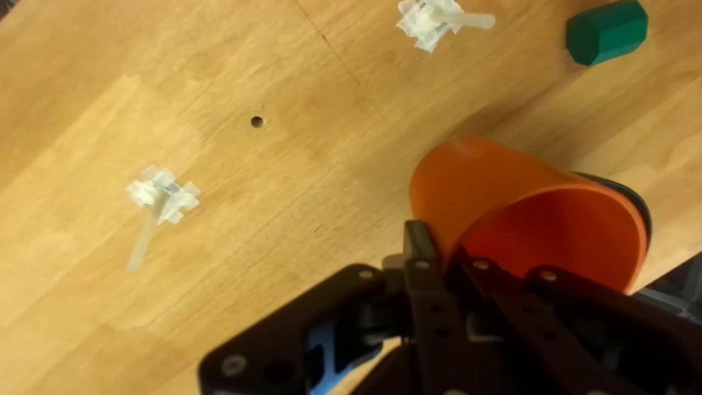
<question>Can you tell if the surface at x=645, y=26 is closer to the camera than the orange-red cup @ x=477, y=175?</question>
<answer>No</answer>
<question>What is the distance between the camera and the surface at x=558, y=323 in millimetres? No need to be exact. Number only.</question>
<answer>92</answer>
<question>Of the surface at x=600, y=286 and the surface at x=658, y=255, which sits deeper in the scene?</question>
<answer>surface at x=658, y=255</answer>
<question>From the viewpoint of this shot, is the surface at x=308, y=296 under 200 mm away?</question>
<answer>Yes</answer>
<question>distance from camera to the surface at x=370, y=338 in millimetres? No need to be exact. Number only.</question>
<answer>123</answer>
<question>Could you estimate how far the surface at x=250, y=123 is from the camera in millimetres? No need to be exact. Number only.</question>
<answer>313</answer>
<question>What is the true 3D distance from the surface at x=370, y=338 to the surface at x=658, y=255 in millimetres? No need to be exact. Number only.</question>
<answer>486</answer>
